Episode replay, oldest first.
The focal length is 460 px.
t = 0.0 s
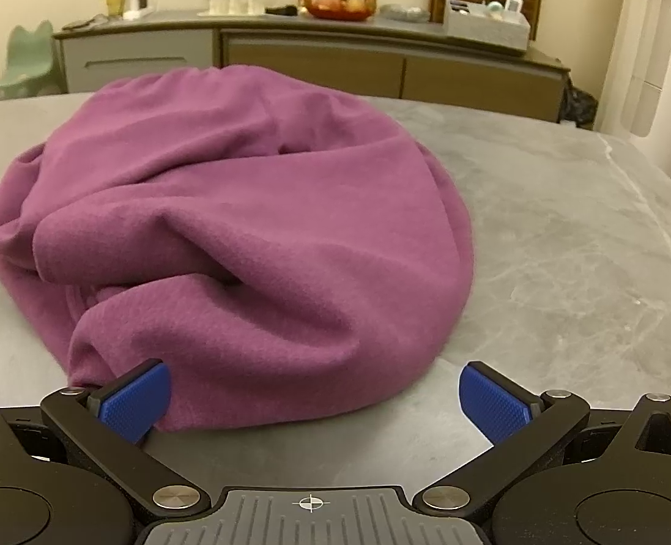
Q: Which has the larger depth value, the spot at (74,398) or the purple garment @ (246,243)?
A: The purple garment @ (246,243)
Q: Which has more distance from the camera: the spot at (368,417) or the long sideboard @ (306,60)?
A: The long sideboard @ (306,60)
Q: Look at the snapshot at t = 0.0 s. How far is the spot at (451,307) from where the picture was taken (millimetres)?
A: Approx. 220 mm
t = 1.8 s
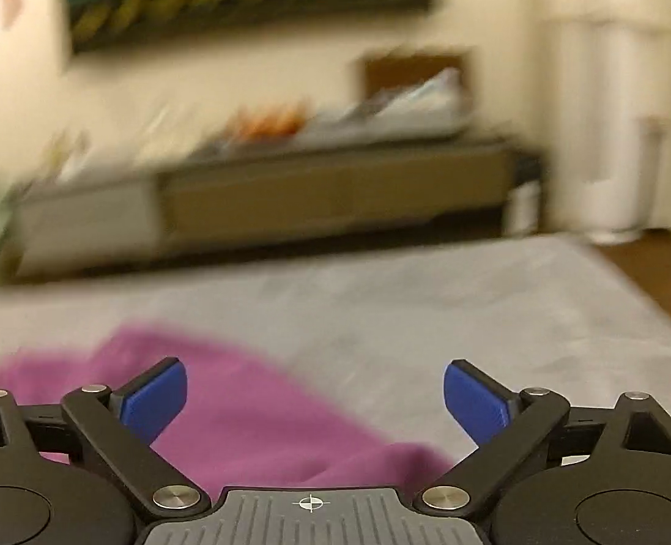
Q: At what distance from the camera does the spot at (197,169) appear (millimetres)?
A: Approx. 1371 mm
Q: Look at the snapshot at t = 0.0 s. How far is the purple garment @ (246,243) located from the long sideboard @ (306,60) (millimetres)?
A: Approx. 1353 mm
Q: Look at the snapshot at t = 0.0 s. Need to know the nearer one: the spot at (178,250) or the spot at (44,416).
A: The spot at (44,416)
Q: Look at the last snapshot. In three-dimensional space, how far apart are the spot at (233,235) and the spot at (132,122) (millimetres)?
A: Approx. 695 mm
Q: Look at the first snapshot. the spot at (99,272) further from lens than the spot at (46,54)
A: Nope
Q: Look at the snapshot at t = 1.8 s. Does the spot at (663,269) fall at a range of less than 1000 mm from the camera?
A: Nope
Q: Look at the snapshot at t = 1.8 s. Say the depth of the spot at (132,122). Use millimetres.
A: Approx. 1633 mm
